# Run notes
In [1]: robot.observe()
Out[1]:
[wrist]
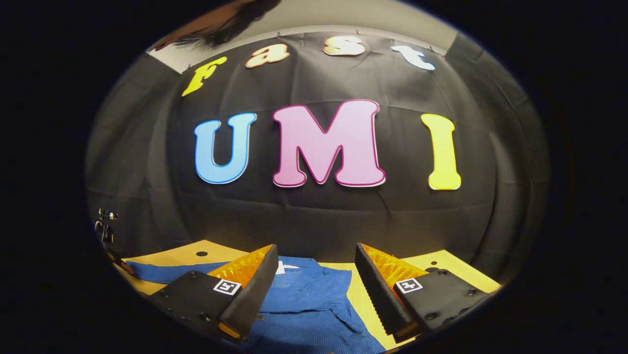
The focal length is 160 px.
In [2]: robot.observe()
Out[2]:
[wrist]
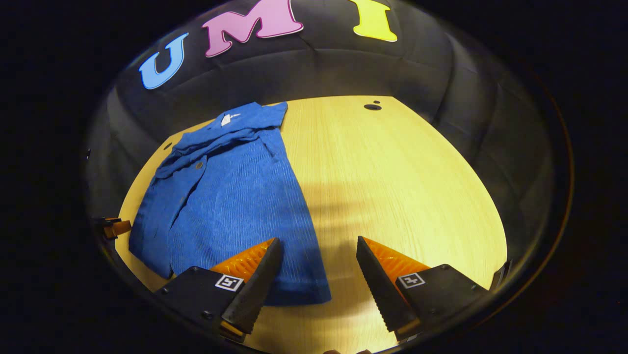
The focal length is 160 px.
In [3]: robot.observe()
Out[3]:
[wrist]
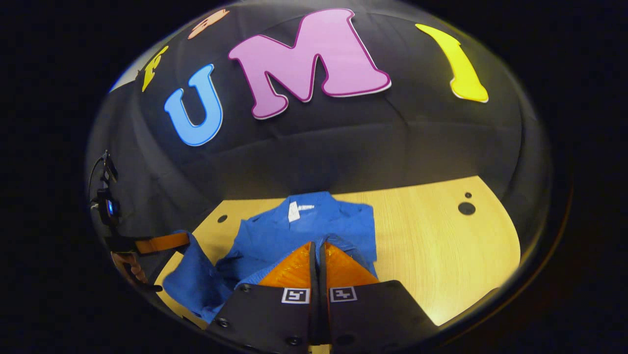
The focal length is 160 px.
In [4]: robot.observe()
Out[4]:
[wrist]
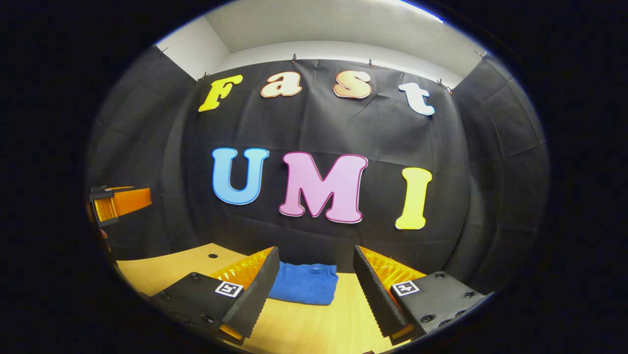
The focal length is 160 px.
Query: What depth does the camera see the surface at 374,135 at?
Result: Around 59.5 cm
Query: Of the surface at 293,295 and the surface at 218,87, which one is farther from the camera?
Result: The surface at 218,87
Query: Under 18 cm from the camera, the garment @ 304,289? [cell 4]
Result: No
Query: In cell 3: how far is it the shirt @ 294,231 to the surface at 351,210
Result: Around 16.4 cm
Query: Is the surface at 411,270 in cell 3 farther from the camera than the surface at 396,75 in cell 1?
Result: No
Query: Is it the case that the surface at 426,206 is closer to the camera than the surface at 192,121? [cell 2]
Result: Yes
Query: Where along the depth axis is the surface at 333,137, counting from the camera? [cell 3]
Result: Around 37.4 cm
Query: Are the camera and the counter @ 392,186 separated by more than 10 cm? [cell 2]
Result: Yes
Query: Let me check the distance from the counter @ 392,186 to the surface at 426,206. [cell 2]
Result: Around 6.1 cm
